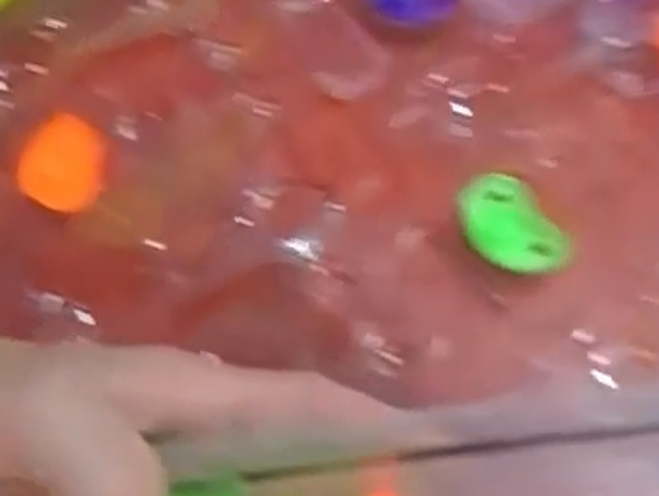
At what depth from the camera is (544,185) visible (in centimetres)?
39.4

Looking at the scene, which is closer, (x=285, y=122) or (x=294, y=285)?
(x=294, y=285)

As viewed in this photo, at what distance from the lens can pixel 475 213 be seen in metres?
0.385

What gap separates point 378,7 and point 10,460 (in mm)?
295

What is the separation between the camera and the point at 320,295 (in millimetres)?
367

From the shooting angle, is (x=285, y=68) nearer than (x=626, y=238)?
No

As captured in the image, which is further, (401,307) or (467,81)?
(467,81)

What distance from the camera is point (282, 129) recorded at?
1.372ft

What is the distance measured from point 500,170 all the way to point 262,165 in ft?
0.336

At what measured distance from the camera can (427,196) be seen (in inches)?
15.74

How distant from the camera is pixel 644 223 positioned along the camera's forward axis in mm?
385

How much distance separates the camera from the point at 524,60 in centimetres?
42.4

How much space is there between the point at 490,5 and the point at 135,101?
6.76 inches

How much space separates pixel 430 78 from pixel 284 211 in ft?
0.311

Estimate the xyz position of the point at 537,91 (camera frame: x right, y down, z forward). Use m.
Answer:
(0.093, -0.070, 0.417)

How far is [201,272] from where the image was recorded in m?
0.386

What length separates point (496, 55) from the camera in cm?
42.6

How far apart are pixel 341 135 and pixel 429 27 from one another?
7.6 cm

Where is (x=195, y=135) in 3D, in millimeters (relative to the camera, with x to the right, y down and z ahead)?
(-60, -50, 423)

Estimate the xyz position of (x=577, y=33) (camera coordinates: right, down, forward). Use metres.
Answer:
(0.116, -0.100, 0.436)

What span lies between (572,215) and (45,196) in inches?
8.67
